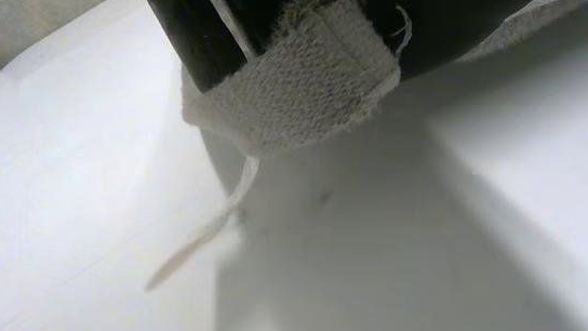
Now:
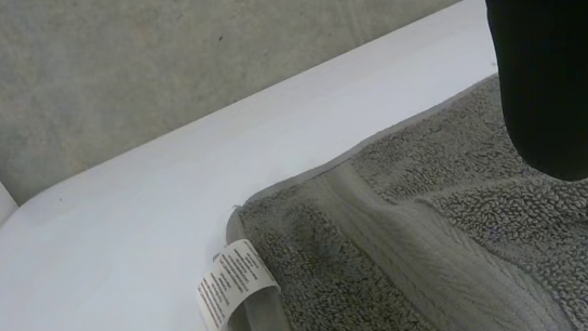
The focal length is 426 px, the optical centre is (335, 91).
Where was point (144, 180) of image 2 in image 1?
[117, 24]
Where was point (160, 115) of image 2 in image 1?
out of view
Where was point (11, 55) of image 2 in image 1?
out of view
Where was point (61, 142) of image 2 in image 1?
[22, 4]
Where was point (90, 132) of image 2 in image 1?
out of view
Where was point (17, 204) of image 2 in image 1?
out of view
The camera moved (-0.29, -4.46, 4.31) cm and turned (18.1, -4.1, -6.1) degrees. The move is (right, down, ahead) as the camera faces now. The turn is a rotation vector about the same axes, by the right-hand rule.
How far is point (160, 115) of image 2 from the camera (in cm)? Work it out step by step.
Same point in image 1: out of view, so can't triangulate
Estimated depth ≈ 64.2 cm
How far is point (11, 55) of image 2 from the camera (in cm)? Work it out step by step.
Same point in image 1: out of view, so can't triangulate
Estimated depth ≈ 56.8 cm
